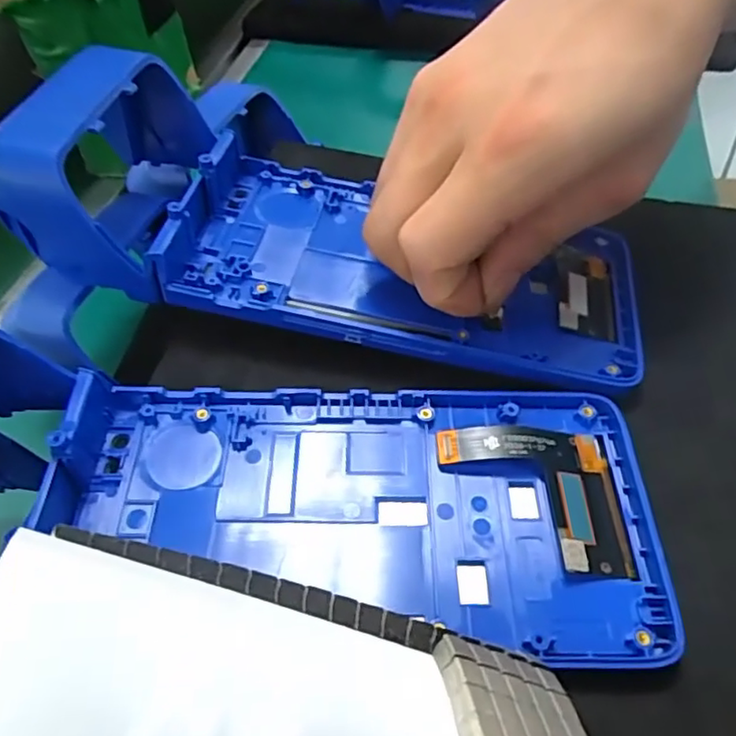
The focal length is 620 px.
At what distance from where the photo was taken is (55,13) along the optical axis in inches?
11.55

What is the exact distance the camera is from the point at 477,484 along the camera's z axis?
0.182 metres

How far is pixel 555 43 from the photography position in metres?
0.170

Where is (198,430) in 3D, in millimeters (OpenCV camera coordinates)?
(-52, 19, 192)

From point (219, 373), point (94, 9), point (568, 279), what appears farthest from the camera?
point (94, 9)

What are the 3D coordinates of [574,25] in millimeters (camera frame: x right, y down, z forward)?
(57, -94, 172)

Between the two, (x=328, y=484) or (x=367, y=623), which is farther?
(x=328, y=484)

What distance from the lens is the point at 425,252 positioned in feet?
0.602

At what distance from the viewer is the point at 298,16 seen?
462mm

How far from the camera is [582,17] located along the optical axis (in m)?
0.172

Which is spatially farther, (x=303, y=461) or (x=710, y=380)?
(x=710, y=380)

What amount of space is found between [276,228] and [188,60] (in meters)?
0.221

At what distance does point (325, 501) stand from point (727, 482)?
0.410 feet

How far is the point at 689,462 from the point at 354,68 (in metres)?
0.361

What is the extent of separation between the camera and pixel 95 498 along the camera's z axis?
180 millimetres

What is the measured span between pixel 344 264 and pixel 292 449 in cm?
7.6

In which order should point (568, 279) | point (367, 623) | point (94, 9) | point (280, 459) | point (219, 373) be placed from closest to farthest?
point (367, 623) < point (280, 459) < point (219, 373) < point (568, 279) < point (94, 9)

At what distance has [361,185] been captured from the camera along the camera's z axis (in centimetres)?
25.4

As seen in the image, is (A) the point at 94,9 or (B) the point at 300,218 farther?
(A) the point at 94,9

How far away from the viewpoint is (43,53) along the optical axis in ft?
1.022

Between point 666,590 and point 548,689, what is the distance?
0.172 ft

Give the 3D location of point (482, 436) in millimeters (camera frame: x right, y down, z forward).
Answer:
(34, 20, 186)

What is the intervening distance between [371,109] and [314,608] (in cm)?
35.8
